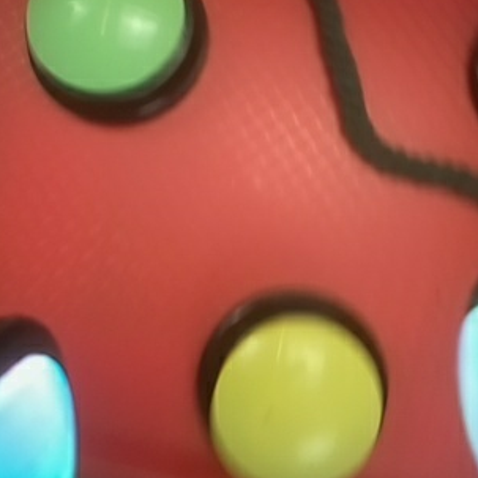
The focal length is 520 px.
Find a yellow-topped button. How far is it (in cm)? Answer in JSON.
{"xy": [295, 404], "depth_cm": 21.0}
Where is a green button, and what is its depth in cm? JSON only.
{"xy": [104, 21], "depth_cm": 22.8}
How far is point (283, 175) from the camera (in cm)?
25.6
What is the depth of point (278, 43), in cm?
26.4
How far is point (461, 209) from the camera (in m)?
0.258
